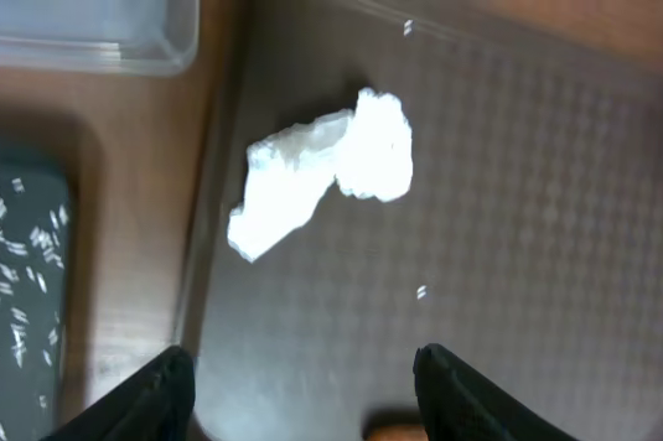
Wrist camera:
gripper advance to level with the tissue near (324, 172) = 126 mm
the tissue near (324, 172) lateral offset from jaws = Right by 12 mm
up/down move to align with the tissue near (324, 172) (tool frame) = Up by 5 mm
